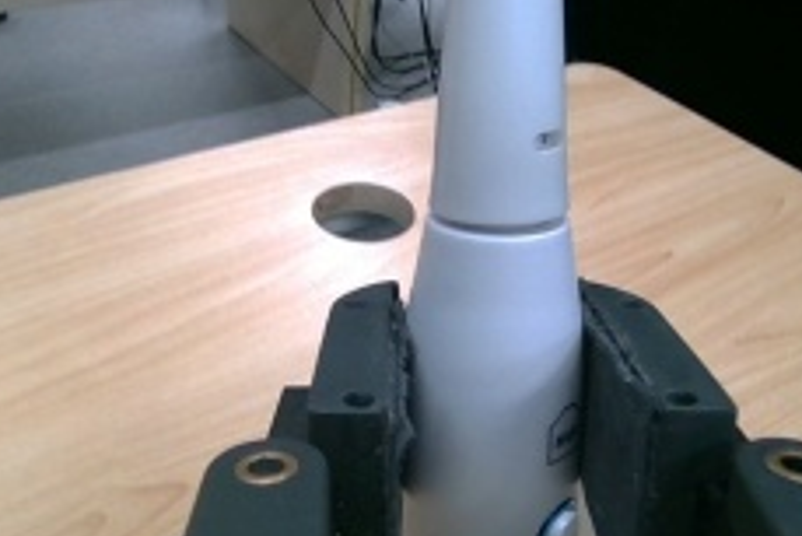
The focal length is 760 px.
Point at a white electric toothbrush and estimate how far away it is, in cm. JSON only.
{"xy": [492, 306], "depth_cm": 8.9}
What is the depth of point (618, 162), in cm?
42.2
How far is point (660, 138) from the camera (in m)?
0.449
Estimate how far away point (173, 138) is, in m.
1.562
